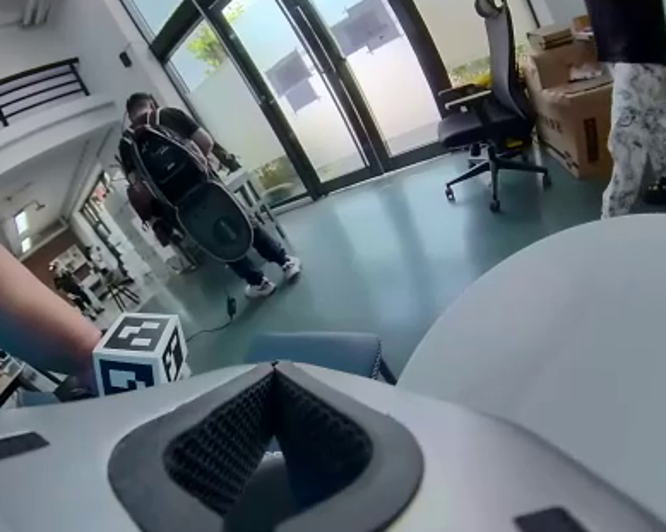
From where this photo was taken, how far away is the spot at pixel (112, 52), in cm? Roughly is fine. The camera is 187cm from the spot at pixel (112, 52).
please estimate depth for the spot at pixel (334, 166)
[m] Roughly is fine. About 2.76m.
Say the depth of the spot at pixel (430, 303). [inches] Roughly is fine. Depth: 47in.
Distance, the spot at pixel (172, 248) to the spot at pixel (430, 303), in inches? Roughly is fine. Roughly 128in.
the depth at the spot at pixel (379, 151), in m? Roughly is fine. Its depth is about 2.52m.
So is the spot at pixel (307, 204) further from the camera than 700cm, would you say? No
